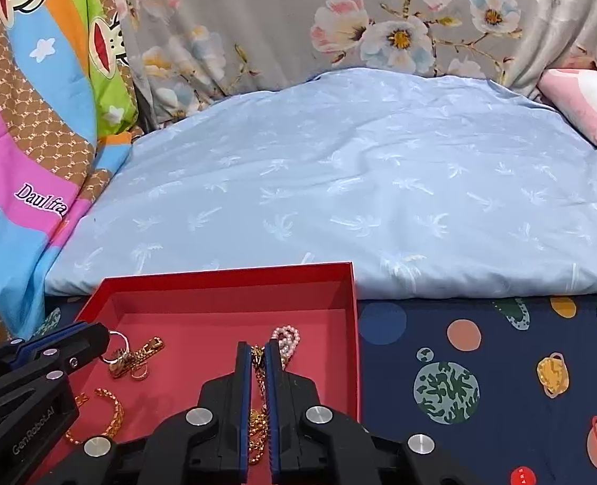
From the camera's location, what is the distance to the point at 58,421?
70 mm

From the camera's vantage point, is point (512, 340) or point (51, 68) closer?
point (512, 340)

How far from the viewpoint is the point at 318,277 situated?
262 millimetres

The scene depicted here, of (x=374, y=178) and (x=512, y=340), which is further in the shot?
(x=374, y=178)

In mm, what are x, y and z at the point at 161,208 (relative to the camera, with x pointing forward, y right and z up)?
(418, -185, 49)

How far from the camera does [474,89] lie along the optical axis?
762 millimetres

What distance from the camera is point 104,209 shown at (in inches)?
17.64

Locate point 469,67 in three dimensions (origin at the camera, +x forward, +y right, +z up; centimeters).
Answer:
(79.6, 53.3, 53.5)

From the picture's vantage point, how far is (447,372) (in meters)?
0.211

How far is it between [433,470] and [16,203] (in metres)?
0.602

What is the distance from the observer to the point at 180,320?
0.289 metres

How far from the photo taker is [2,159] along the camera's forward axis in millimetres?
384

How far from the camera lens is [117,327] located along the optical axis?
0.290 m

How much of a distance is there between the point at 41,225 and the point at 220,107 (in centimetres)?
63.4

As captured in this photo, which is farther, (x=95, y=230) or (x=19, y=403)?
(x=95, y=230)

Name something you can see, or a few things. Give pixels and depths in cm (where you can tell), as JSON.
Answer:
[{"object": "planet-print cloth", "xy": [494, 418], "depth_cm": 17.2}, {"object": "gold chain necklace", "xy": [256, 429]}, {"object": "gold bangle", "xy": [109, 416]}, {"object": "tray", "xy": [350, 340]}]

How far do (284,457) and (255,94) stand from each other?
101.3cm

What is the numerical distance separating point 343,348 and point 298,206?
0.180 meters
